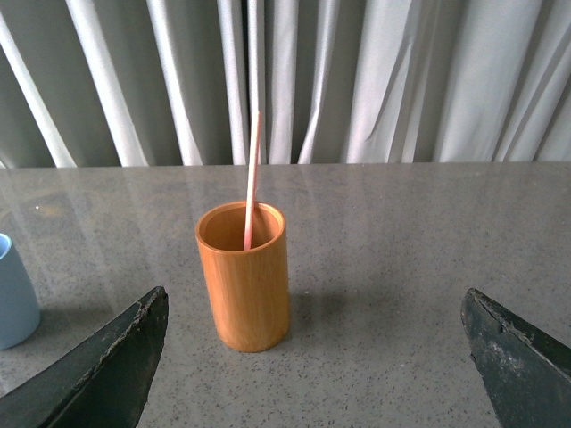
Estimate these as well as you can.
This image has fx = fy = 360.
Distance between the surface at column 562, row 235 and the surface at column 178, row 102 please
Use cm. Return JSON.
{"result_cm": 64.9}

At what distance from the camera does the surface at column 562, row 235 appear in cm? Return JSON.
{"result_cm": 50.4}

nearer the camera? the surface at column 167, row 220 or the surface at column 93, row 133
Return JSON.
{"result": "surface at column 167, row 220"}

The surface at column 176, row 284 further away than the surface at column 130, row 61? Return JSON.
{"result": false}

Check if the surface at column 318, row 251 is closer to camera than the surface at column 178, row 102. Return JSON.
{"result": true}

